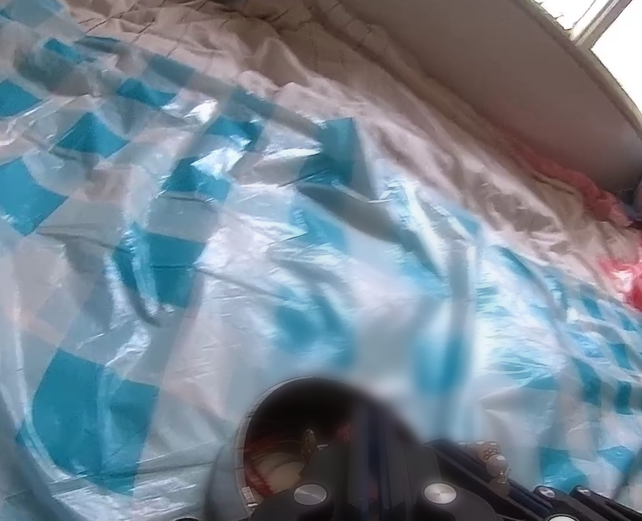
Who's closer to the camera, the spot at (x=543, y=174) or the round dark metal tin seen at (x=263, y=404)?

the round dark metal tin seen at (x=263, y=404)

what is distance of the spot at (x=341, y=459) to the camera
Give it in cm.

9.1 cm

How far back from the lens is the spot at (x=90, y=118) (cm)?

30.2 cm

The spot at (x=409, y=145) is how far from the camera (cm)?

57.3 cm

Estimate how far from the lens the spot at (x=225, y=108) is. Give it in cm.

43.1 cm

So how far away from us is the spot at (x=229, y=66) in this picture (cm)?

51.0 cm

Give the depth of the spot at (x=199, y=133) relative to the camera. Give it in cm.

37.9 cm

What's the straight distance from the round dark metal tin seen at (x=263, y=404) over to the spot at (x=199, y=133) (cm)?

30.8 cm

